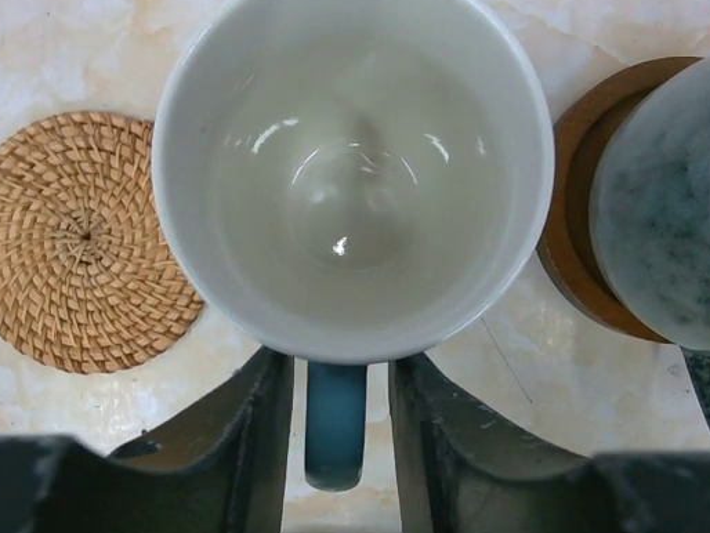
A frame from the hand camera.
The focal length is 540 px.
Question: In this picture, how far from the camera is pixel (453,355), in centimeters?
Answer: Looks like 21.8 cm.

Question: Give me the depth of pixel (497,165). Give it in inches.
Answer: Roughly 4.7 in.

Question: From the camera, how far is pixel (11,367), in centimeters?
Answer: 21.9 cm or so.

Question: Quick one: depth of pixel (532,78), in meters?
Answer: Approximately 0.107 m.

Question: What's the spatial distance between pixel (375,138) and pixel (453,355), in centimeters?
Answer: Just about 10.8 cm.

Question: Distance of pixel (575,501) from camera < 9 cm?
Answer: Yes.

